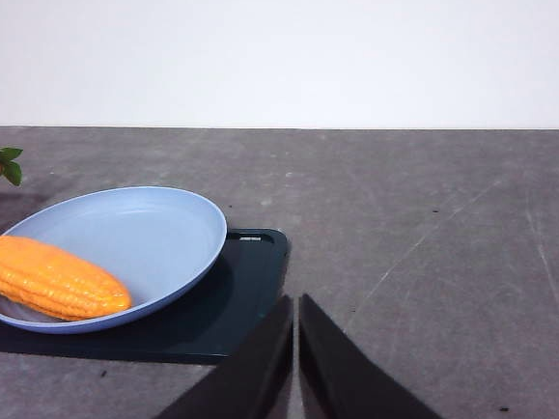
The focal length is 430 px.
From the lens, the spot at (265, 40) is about 26.8 inches away.
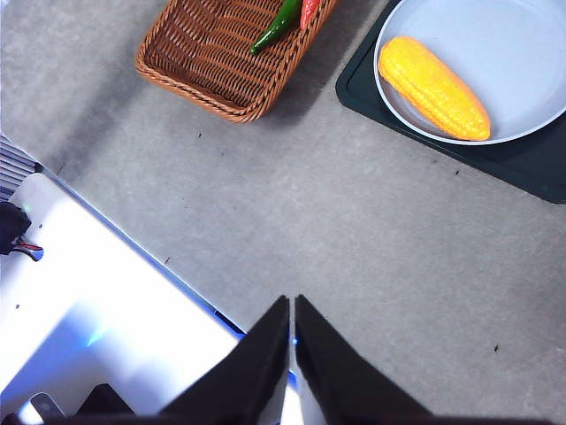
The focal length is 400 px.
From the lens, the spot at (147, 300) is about 17.8 inches away.
